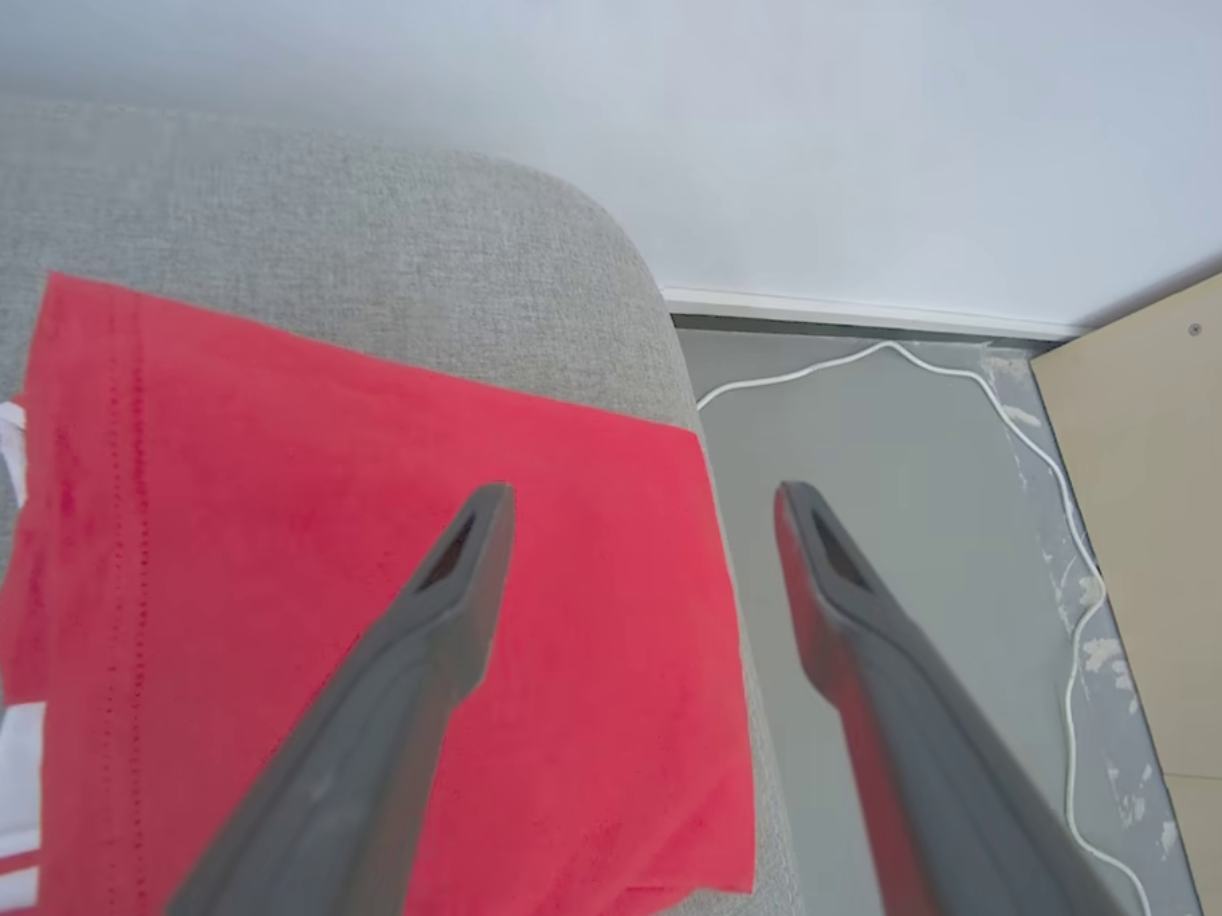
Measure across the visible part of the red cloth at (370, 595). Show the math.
Real size ≈ 19.3 cm
Edges: (2, 593), (733, 598)
Apparent size = √((733 - 2)² + (598 - 593)²) = 731 px
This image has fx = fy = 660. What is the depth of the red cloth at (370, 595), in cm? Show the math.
Distance = focal length · real size / apparent size = 660 · 19.3 / 731 = 17.4 cm
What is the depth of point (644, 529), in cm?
22.1
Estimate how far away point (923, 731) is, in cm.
6.5
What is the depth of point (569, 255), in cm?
25.6
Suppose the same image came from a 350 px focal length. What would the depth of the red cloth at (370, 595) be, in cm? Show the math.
Distance = focal length · real size / apparent size = 350 · 19.3 / 731 = 9.2 cm
